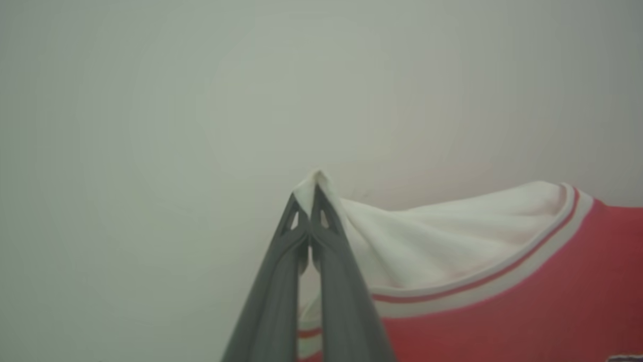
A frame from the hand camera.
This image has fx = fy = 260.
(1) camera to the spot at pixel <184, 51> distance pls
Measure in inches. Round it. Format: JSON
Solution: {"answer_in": 9}
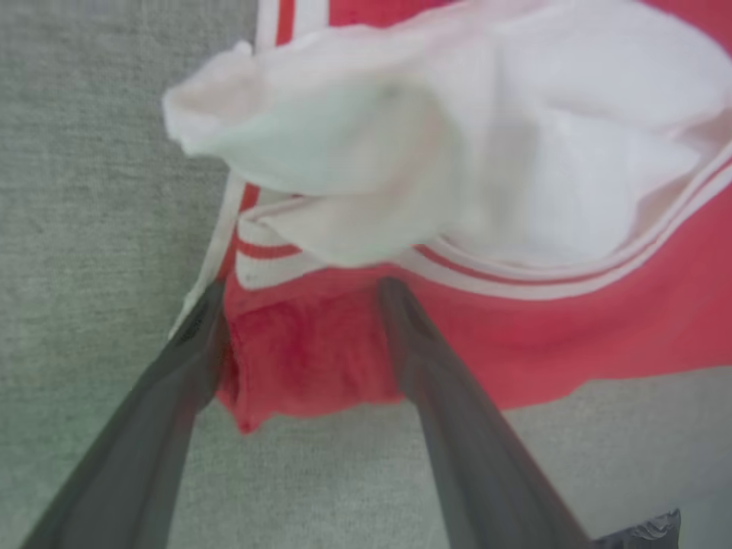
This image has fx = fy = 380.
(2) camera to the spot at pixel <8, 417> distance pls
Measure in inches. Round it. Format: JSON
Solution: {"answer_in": 3}
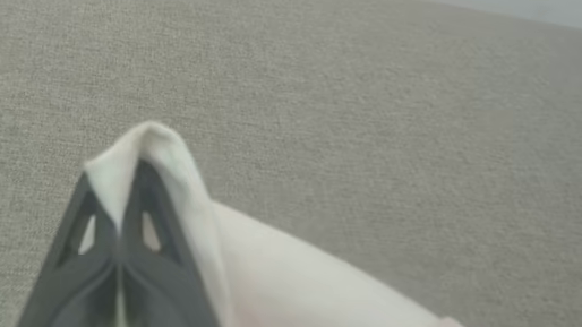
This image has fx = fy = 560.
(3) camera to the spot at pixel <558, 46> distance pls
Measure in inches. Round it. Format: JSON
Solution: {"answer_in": 17}
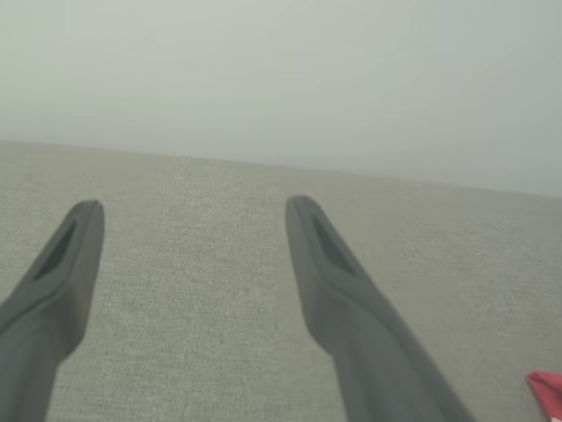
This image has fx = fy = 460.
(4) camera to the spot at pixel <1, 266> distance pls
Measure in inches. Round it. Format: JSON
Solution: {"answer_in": 11}
